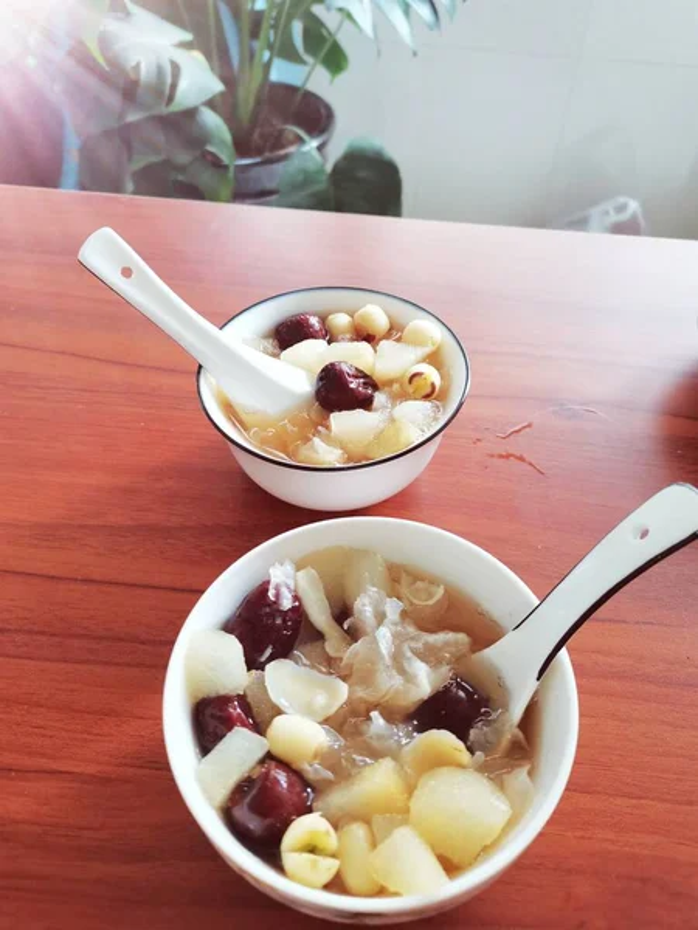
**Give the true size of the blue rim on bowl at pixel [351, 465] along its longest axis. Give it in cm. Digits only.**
10.0

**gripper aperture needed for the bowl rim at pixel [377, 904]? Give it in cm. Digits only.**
11.1

